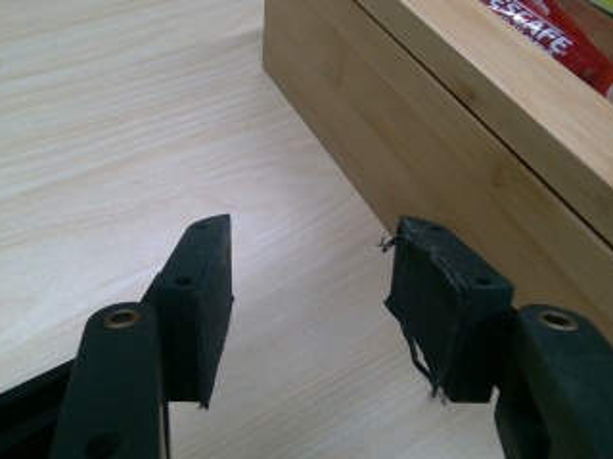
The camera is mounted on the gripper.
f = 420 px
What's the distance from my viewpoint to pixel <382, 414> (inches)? 5.8
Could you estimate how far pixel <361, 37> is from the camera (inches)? 6.0
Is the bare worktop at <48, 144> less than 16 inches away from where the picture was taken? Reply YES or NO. YES
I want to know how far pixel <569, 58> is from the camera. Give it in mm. 135
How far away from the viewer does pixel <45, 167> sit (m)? 0.185
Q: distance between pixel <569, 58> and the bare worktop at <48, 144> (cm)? 21.4
